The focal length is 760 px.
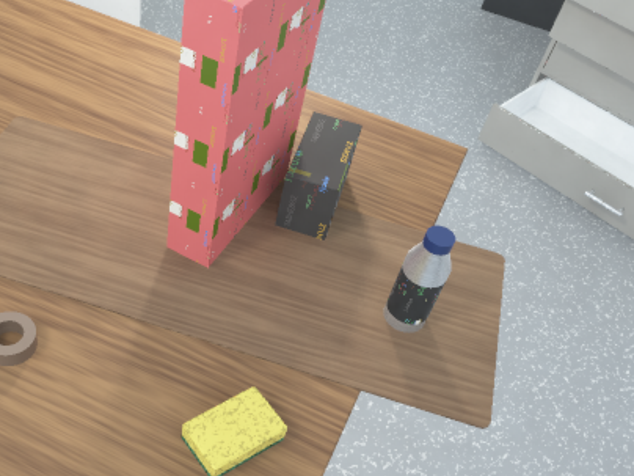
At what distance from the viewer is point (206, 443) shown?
691 millimetres

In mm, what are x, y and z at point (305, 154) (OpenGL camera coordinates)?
(-15, 99, -921)

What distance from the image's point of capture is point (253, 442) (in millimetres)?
703

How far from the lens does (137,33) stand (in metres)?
1.193

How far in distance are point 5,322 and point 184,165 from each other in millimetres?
247

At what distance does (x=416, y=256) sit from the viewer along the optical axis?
2.643 ft

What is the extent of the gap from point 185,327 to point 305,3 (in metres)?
0.355

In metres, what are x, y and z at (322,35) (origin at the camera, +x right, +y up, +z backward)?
(0.013, 0.721, -2.809)

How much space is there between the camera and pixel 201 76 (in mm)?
712

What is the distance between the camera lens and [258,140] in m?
0.842

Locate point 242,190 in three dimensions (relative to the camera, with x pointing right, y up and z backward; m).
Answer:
(-0.085, 0.054, -0.868)

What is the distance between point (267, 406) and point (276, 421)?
0.019 meters

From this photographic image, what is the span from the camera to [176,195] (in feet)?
2.703

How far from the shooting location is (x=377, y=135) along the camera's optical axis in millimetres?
1119

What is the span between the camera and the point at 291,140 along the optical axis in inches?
37.94
